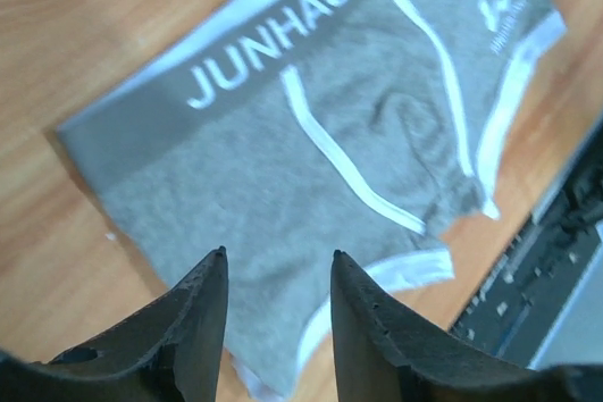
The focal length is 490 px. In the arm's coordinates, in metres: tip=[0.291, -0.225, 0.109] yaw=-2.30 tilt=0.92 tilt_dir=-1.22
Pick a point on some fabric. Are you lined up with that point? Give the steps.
Fabric: pixel (303, 145)
Going straight down, the gripper lands at: (166, 216)
Offset right in the picture ≈ 0.075 m
Offset up in the picture ≈ 0.035 m
Picture right, in the arm's axes = (cos(yaw), sin(yaw)) = (cos(-2.30), sin(-2.30)) = (-0.666, -0.746)
Picture up, in the arm's axes = (-sin(yaw), cos(yaw)) = (0.746, -0.666)
Move = offset right × picture right + offset up × picture up = 0.075 × (-0.666, -0.746) + 0.035 × (0.746, -0.666) = (-0.024, -0.079) m
Goal = tip + move = (0.291, -0.225) + (-0.024, -0.079) = (0.267, -0.304) m
Length of the move = √((-0.024)² + (-0.079)²) = 0.083 m
Lined up (within 0.02 m)? 0.083 ≥ 0.02, so no
